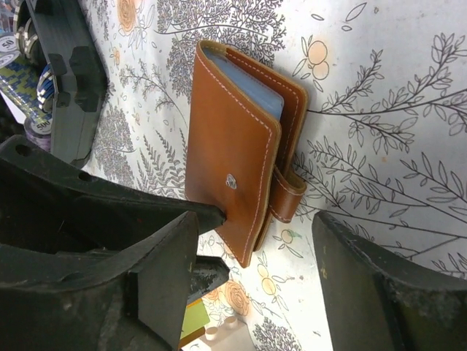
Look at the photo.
The actual length of the card holder at pixel (x=248, y=102) is close to 112 mm.
The picture puts the card holder at pixel (x=248, y=102) at a depth of 128 mm.
